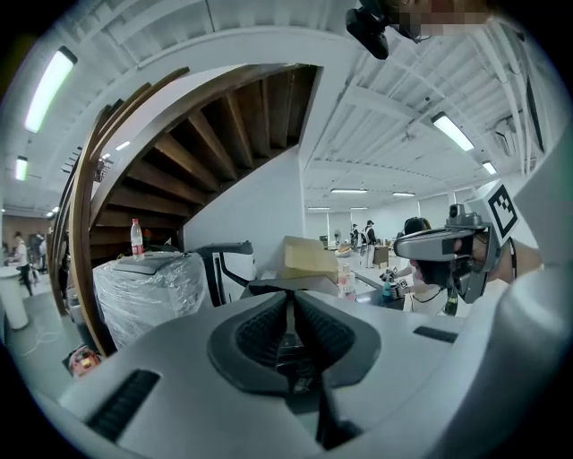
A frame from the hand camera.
distance the wooden staircase @ [224, 134] to the surface at [206, 194]	0.96 metres
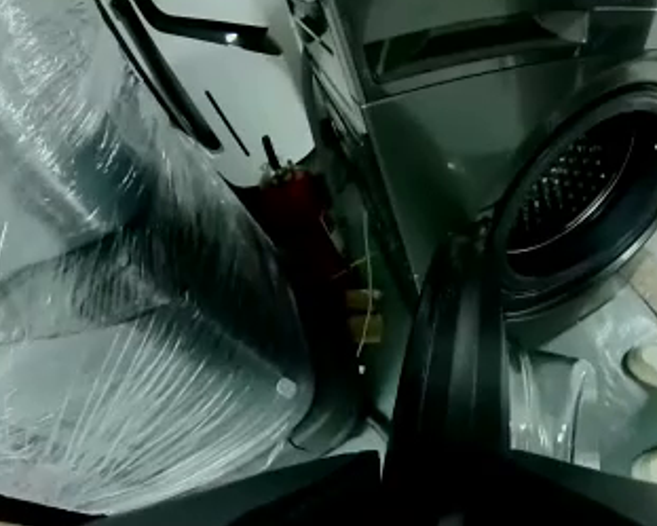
distance the machine @ [520, 43] to the surface at [127, 201]	0.41 metres
